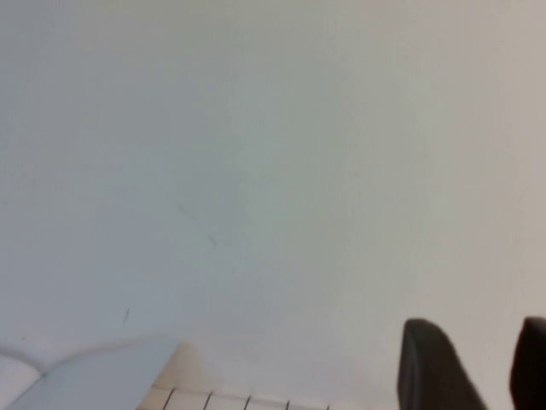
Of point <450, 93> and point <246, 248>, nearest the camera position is point <450, 93>.
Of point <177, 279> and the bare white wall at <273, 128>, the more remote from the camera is point <177, 279>.
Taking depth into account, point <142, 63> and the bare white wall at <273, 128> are 6 inches apart.
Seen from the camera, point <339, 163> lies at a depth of 21 inches.
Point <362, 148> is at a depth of 21 inches.
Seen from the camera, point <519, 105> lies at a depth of 19 inches.
